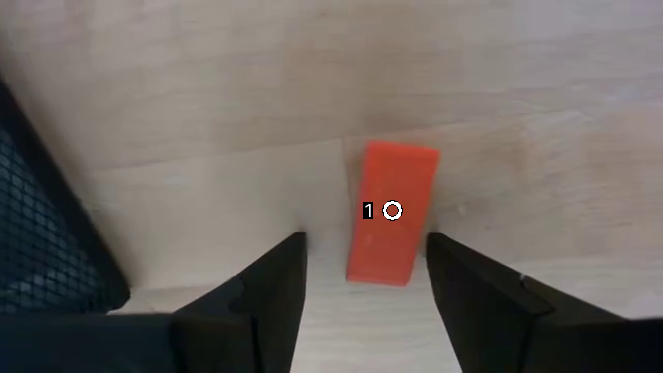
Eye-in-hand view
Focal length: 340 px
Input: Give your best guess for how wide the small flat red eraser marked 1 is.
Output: 1.8 centimeters
